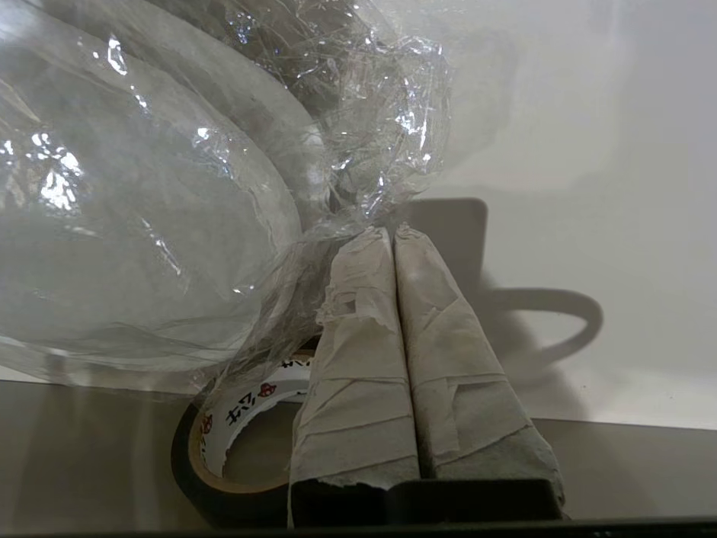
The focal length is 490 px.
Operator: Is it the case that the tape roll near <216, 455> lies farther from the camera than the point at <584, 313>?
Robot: No.
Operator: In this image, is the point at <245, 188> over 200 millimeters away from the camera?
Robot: No.
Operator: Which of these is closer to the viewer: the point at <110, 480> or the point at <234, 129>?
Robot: The point at <234, 129>.
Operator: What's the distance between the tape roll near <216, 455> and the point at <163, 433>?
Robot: 33 millimeters.
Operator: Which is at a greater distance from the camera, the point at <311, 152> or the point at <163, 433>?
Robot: The point at <163, 433>.
